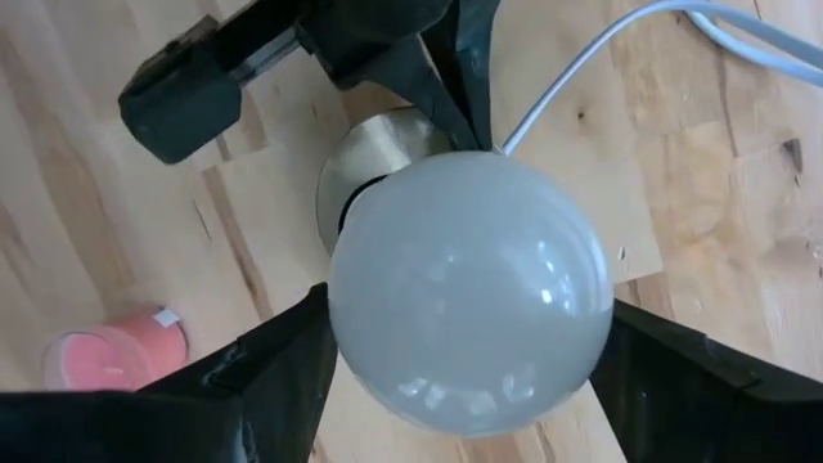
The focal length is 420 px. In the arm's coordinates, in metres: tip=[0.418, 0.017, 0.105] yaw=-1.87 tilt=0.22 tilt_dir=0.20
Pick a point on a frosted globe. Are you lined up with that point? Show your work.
Frosted globe: at (471, 291)
Where the gripper would land: (459, 304)
Gap right in the image ≈ 0.002 m
Gap up in the image ≈ 0.013 m
Image right, in the arm's axes = (cos(yaw), sin(yaw)) = (cos(-1.87), sin(-1.87)) = (-0.295, -0.956)
Image up, in the arm's axes = (-sin(yaw), cos(yaw)) = (0.956, -0.295)
Move = gap right × image right + gap up × image up = 0.002 × (-0.295, -0.956) + 0.013 × (0.956, -0.295) = (0.012, -0.006) m
New position = tip + move = (0.418, 0.017) + (0.012, -0.006) = (0.430, 0.011) m
Distance to move = √(0.012² + (-0.006)²) = 0.013 m
Lined up (within 0.02 m)? 0.013 < 0.02, so yes
